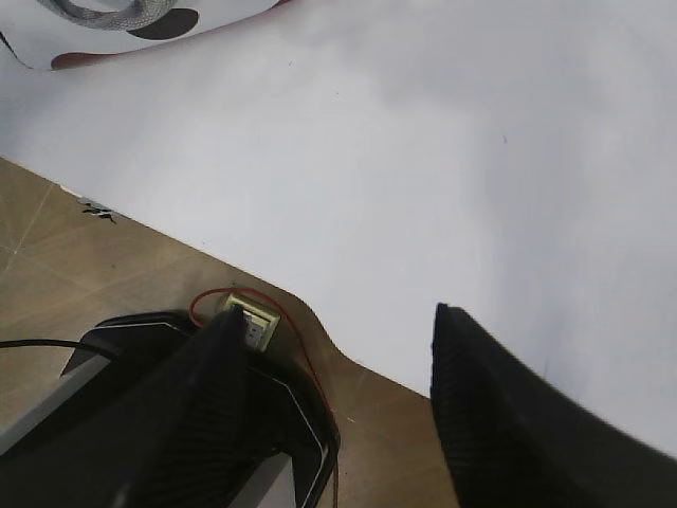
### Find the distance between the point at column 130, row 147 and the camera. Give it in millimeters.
Roughly 405 mm.

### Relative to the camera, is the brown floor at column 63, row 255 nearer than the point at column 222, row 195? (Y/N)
N

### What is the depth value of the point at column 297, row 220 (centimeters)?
It's about 39.2 cm away.

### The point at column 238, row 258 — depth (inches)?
The point at column 238, row 258 sits about 15.4 in away.

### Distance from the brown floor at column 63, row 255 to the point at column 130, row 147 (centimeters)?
Straight line: 94.7 cm.

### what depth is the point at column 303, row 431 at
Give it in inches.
Roughly 39.2 in from the viewpoint.

